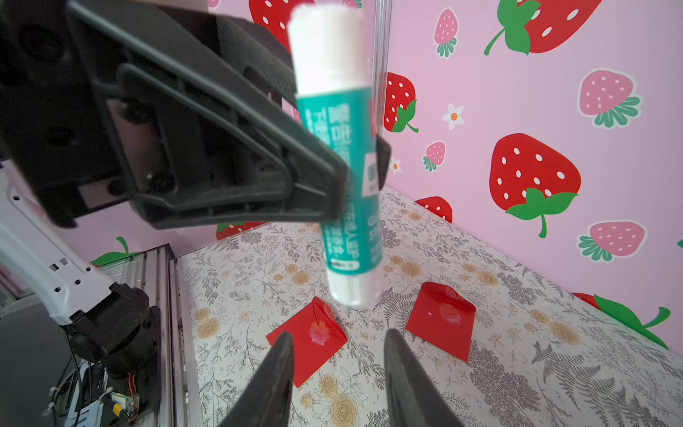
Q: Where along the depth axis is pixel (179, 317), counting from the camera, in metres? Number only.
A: 0.472
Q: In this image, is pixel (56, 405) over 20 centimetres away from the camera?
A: Yes
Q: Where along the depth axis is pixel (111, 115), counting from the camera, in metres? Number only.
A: 0.074
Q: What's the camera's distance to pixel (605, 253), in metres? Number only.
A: 0.440
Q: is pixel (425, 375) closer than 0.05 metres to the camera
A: No
